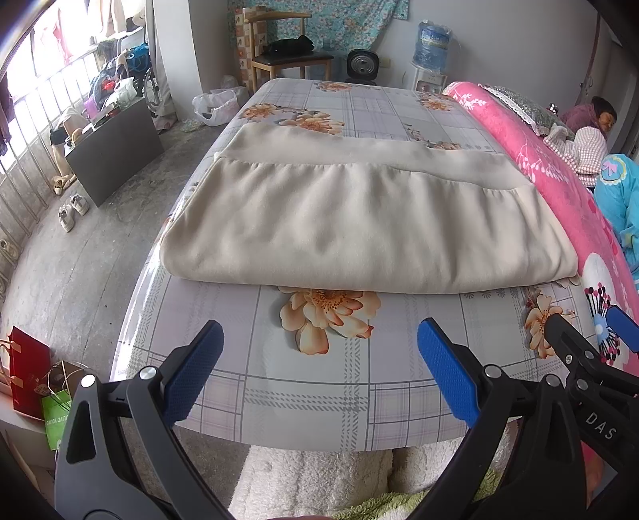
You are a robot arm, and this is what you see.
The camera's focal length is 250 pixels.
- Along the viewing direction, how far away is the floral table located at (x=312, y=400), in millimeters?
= 172
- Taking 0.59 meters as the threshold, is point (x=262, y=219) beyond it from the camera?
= no
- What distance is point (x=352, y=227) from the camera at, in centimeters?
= 22.7
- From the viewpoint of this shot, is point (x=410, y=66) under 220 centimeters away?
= yes
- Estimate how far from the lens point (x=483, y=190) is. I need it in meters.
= 0.275
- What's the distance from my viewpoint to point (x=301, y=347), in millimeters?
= 197
